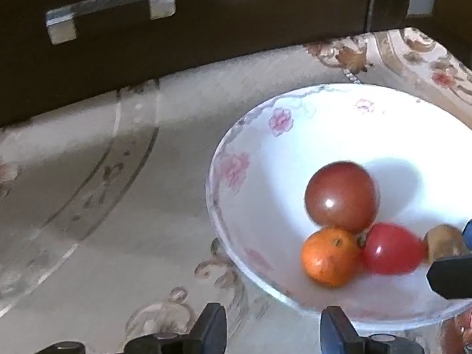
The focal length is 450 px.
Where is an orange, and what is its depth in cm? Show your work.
Location: (331, 253)
Endpoints: (301, 257), (360, 257)
Apparent size = 360 - 301 = 59 px
True size ≈ 3.1 cm
Distance = focal length · true size / apparent size = 450 · 3.1 / 59 = 23.6 cm
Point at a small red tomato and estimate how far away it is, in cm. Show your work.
Location: (391, 250)
Endpoints: (393, 223), (393, 274)
Apparent size = 274 - 223 = 51 px
True size ≈ 2.7 cm
Distance = focal length · true size / apparent size = 450 · 2.7 / 51 = 23.8 cm
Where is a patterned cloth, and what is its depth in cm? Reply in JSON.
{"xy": [67, 223], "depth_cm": 26.8}
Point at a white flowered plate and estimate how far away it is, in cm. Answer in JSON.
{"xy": [435, 175], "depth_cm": 28.9}
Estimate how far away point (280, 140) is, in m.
0.30
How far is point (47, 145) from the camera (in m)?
0.30
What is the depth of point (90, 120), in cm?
31.7
